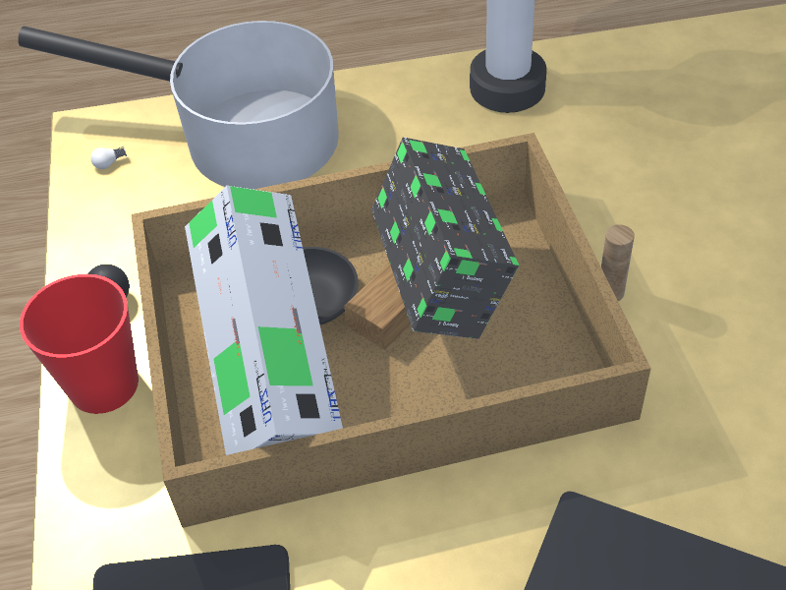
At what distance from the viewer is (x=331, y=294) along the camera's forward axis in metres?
1.052

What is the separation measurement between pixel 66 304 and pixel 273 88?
0.408m

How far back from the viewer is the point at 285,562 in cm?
87.1

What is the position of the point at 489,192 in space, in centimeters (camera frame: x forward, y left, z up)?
(111.9, -9.9, 10.5)

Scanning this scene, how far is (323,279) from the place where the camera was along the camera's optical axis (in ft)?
3.492

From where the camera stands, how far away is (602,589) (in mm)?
840

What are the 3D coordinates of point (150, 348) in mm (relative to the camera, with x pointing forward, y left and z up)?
(933, 206, -46)

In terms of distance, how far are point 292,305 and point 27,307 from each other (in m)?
0.229

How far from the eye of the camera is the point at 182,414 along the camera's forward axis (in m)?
0.975

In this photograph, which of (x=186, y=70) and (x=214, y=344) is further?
(x=186, y=70)

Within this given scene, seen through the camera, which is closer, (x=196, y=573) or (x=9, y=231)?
(x=196, y=573)

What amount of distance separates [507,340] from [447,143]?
0.280 meters

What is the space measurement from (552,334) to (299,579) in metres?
0.324

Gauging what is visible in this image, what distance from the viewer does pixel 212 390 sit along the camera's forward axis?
38.98 inches

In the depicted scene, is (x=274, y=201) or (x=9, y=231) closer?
(x=274, y=201)

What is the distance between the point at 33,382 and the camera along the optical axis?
195.9cm

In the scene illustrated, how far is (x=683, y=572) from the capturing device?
0.846 meters
